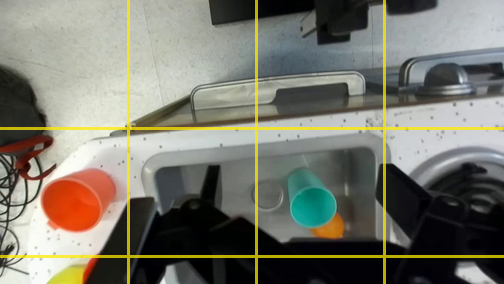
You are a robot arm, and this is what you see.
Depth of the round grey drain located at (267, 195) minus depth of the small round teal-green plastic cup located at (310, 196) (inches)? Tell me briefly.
By about 2.2 inches.

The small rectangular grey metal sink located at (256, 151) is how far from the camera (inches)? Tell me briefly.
Close to 11.4 inches.

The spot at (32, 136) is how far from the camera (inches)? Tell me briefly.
Roughly 32.8 inches from the viewpoint.

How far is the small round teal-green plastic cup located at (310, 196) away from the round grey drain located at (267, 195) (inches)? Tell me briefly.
About 2.8 inches apart.

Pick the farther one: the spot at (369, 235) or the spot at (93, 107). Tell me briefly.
The spot at (93, 107) is more distant.

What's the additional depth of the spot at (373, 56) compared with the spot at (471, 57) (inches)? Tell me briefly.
15.9 inches, approximately.

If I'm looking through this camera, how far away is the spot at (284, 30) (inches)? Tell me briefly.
The depth is 30.6 inches.

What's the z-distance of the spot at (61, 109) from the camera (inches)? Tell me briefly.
It's about 34.4 inches away.

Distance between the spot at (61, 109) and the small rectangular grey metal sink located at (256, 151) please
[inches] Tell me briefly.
Around 32.6 inches.

